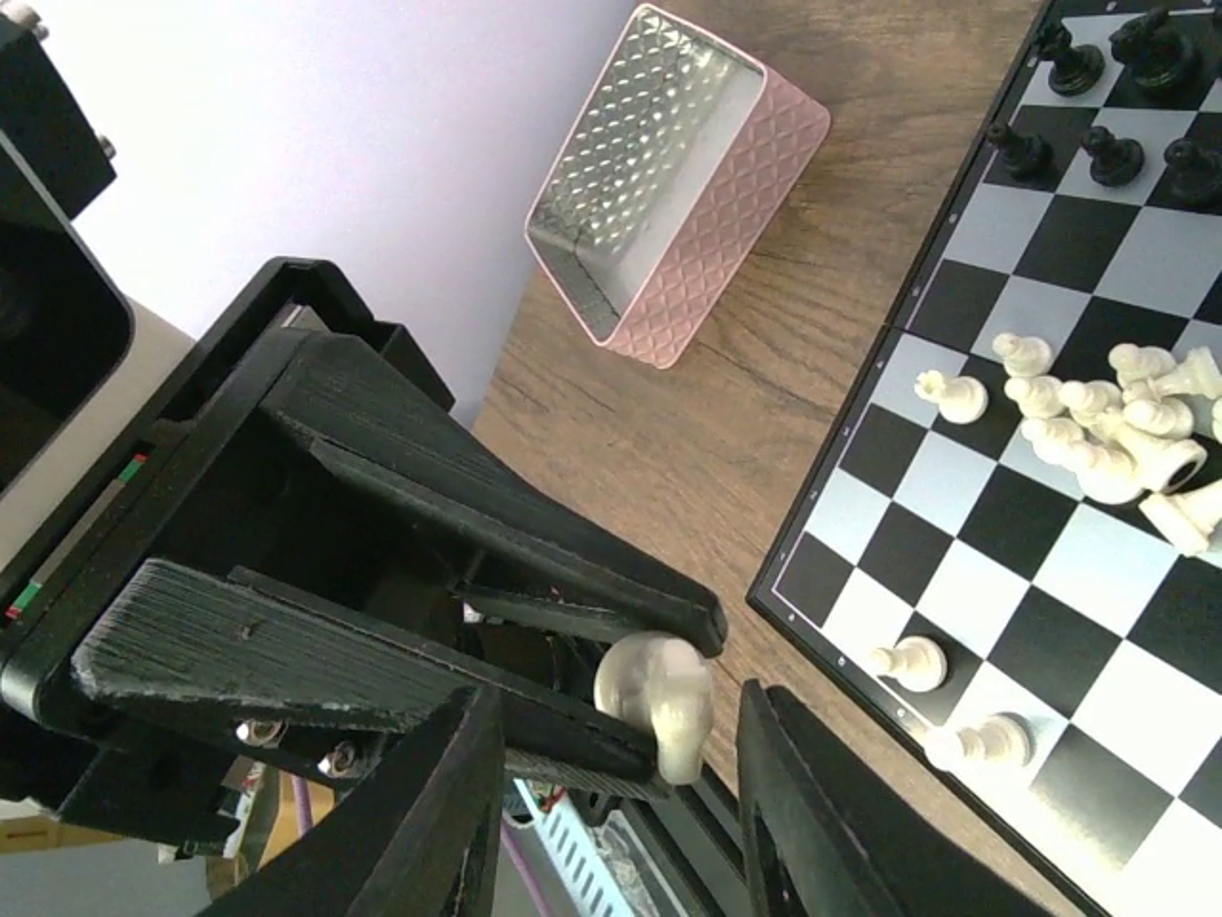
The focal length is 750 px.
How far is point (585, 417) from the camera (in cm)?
52.7
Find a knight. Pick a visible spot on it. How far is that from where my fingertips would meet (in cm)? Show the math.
Where the fingertips would meet: at (619, 727), depth: about 9.5 cm
Knight: at (653, 705), depth: about 10.3 cm
Forward = object depth - fingertip depth = 10.3 - 9.5 = 0.8 cm
Right of the fingertips: about 0.5 cm
Down from the fingertips: about 0.0 cm
Straight-line distance = sqrt(forward^2 + right^2 + down^2) = sqrt(0.8^2 + 0.5^2 + 0.0^2) = 0.9 cm
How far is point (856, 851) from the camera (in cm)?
5.6
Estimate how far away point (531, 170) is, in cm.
66.5
